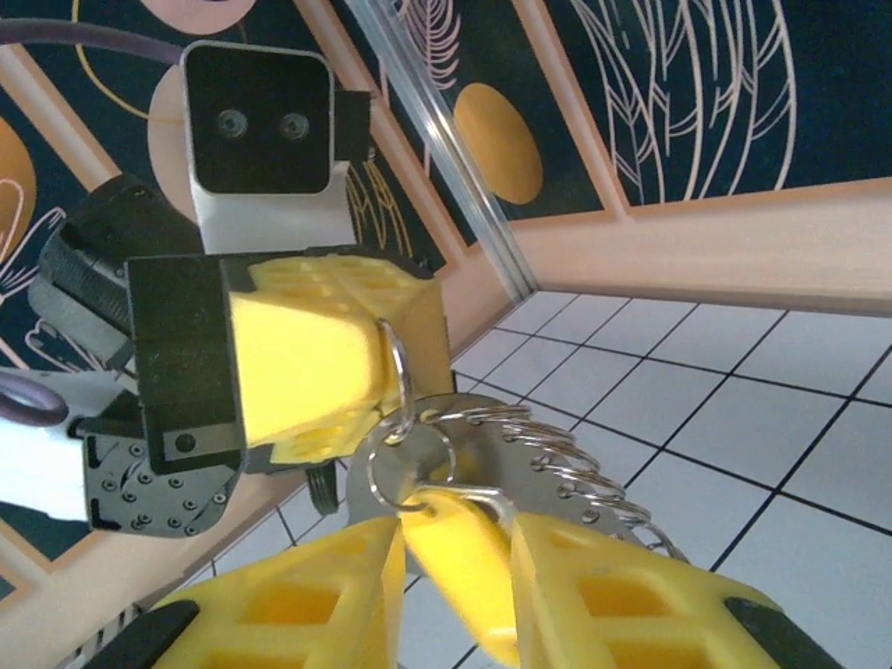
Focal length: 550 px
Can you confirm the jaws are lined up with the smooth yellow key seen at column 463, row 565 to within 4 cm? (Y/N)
Y

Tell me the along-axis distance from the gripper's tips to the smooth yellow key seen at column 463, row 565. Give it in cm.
1.1 cm

